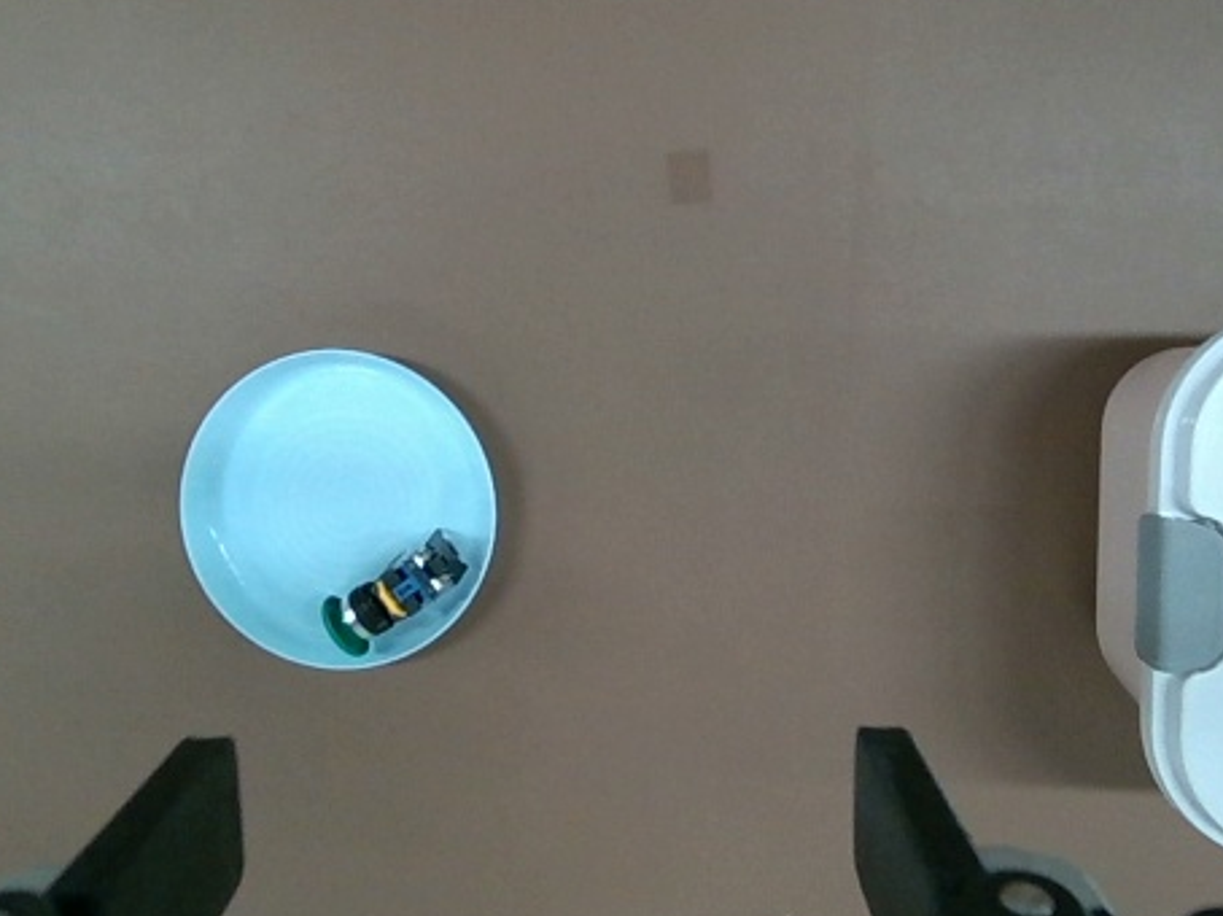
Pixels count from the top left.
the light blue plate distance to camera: 61.0 cm
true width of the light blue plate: 18.3 cm
